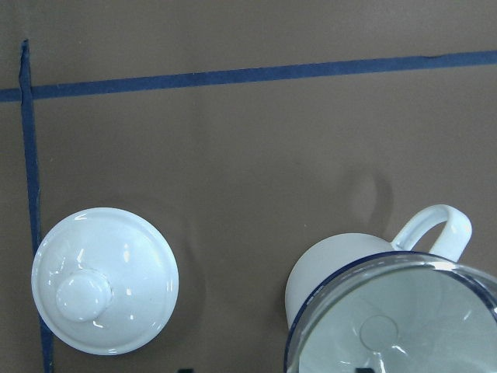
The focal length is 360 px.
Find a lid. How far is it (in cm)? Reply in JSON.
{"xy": [104, 276], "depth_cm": 23.6}
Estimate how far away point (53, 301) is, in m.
0.242
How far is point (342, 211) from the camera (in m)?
0.263
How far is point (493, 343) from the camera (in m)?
0.170
